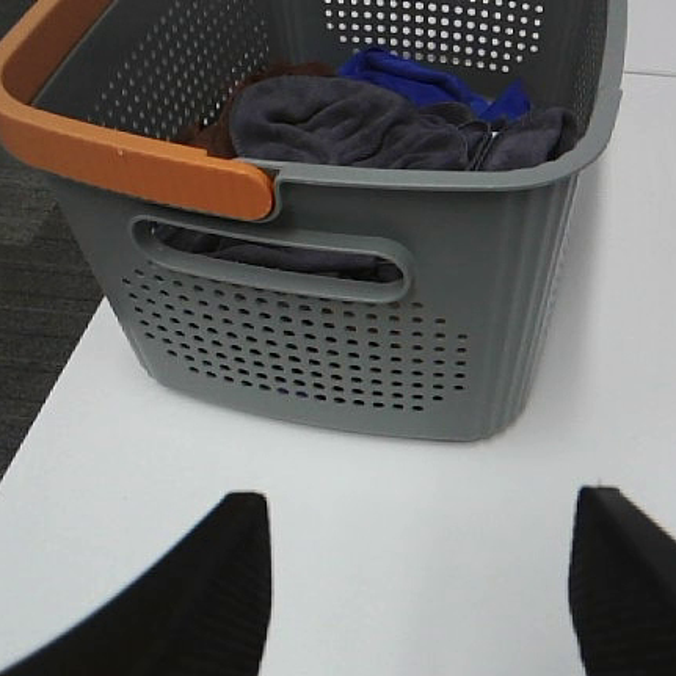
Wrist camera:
the grey perforated basket at x=342, y=328 distance (gripper tips):
0.236 m.
the orange handle at x=107, y=141 forward offset from fingertips along the tool axis:
0.194 m.
lateral correction for the orange handle at x=107, y=141:
Left.
